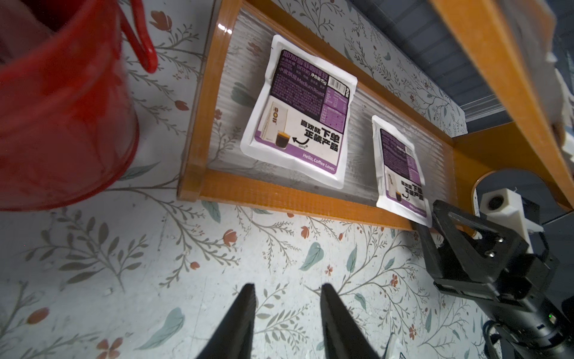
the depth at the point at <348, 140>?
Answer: Around 0.261 m
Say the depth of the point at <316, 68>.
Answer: Around 0.197 m
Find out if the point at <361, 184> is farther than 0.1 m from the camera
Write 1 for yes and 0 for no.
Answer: 1
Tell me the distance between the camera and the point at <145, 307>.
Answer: Around 0.128 m
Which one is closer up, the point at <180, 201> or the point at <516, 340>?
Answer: The point at <180, 201>
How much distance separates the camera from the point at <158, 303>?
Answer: Around 0.132 m
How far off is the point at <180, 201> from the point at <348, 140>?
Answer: Around 0.205 m
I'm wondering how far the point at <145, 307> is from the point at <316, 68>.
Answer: Around 0.225 m
